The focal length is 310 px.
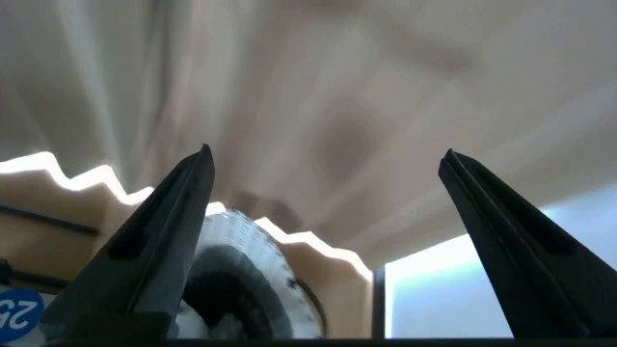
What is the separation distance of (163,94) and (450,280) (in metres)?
0.909

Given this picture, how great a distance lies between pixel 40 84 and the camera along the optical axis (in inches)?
24.67

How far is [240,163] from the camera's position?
2.731 ft

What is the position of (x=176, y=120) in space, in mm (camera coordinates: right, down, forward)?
(-283, -119, 689)

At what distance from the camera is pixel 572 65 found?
0.485 meters

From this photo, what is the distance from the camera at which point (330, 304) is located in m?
1.191

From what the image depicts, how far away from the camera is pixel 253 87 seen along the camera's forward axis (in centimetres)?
58.2

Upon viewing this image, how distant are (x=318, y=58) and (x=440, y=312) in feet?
2.693

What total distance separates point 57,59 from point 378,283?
117.6 centimetres

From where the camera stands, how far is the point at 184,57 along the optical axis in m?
0.530

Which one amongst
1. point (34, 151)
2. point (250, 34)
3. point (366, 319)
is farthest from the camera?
point (366, 319)

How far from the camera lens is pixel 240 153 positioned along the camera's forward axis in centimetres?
79.3

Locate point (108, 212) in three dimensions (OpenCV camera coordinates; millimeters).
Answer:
(-597, 117, 945)

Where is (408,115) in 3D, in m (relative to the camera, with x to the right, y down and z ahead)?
(0.202, -0.116, 0.617)

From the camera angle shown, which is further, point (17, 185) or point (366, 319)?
point (366, 319)

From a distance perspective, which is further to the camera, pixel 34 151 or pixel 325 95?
pixel 34 151

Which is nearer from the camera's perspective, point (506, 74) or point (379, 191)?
point (506, 74)

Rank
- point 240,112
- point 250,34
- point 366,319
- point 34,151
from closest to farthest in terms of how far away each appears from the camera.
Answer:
point 250,34
point 240,112
point 34,151
point 366,319

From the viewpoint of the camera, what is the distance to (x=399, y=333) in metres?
1.048

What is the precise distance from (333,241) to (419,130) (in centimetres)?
74.5

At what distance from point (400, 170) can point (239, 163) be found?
419mm

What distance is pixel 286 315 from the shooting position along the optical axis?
701 millimetres

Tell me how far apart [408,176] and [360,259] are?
575 mm
